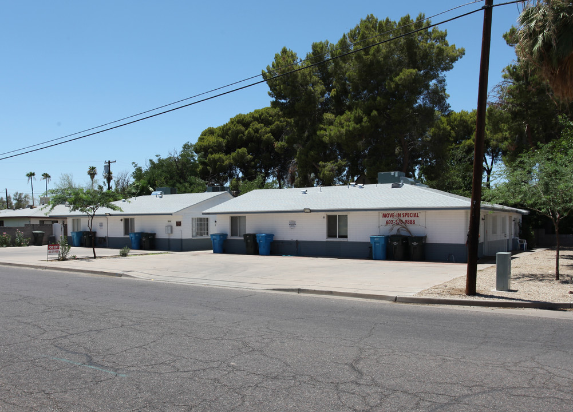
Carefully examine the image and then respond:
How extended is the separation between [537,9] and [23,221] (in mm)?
47555

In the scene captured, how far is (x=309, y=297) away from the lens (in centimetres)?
1211

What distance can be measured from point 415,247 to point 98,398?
58.1ft

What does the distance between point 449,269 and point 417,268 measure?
1.18 meters

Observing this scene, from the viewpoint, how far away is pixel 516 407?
463cm

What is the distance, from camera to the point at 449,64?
3566cm

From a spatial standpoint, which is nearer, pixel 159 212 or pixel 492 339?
pixel 492 339

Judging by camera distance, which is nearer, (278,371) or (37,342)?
(278,371)

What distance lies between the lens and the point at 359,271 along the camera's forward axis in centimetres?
1689

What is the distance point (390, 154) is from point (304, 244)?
1424cm

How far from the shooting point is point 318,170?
4050 cm

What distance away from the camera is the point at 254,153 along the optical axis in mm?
49188

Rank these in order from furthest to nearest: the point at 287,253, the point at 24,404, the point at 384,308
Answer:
1. the point at 287,253
2. the point at 384,308
3. the point at 24,404

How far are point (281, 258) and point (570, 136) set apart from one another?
51.2 feet

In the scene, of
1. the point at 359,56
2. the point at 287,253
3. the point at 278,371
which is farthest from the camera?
the point at 359,56

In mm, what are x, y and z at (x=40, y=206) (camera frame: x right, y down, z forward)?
(-26158, 30, 50688)

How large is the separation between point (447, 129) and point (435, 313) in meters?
31.2

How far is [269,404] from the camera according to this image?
475 cm

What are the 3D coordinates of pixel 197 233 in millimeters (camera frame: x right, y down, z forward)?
(-5864, 1786, 31250)

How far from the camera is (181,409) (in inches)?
182

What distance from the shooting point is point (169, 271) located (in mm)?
18281

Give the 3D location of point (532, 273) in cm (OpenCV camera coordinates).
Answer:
(805, 222, 1555)

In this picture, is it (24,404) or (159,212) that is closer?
(24,404)
